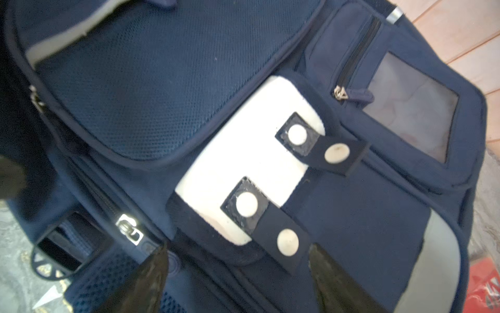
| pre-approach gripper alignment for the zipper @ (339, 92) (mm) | right: 86, then up: 64 |
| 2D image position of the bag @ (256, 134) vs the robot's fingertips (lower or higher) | higher |
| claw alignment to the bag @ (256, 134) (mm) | right: 14, then up: 44 |
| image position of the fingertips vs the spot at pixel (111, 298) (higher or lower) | higher |
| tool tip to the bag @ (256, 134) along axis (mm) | 51 |
